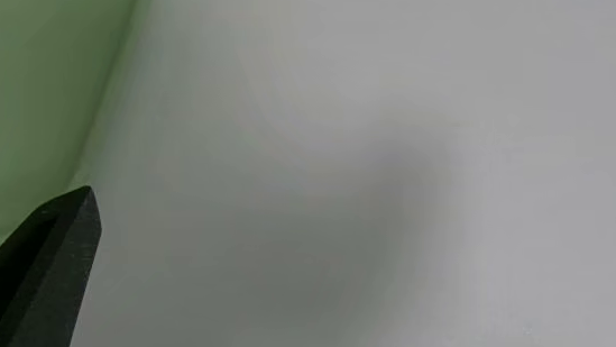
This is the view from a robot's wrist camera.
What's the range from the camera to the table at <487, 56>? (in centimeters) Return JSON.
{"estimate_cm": 24.6}
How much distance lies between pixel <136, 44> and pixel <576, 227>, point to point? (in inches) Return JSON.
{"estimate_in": 6.0}
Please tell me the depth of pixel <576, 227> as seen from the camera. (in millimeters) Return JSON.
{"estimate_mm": 236}
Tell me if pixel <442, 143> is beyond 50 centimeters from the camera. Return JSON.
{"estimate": false}
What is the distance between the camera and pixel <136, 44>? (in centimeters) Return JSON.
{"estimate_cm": 23.2}
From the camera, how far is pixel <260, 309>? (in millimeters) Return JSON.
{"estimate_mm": 218}
